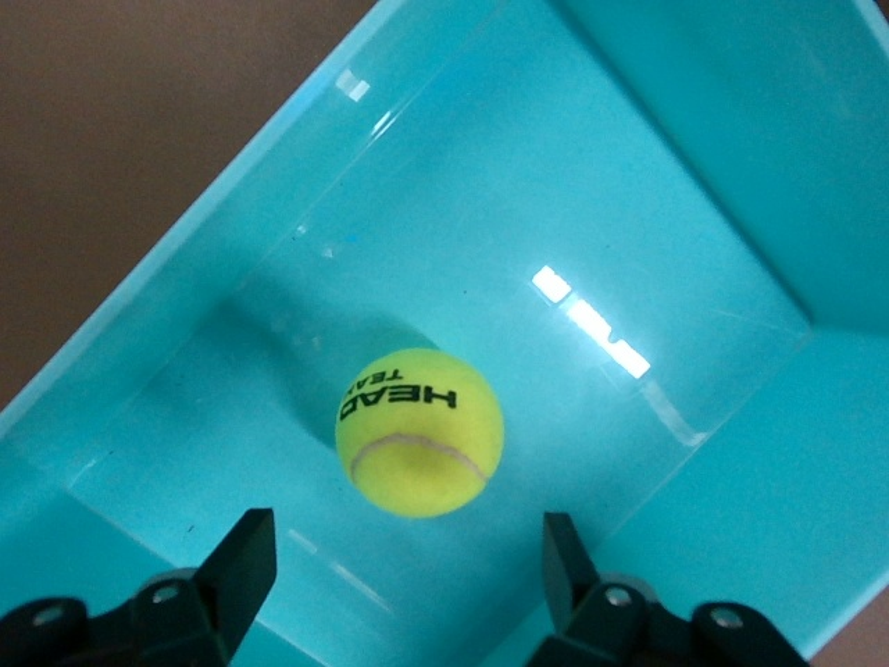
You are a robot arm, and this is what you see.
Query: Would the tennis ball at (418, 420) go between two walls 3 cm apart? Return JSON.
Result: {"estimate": false}
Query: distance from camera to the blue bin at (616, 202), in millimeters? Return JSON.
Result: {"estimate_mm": 244}
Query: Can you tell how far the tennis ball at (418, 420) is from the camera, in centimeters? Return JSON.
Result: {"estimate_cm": 18.1}
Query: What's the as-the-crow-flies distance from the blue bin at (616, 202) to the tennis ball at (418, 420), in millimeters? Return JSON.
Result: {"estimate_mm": 140}
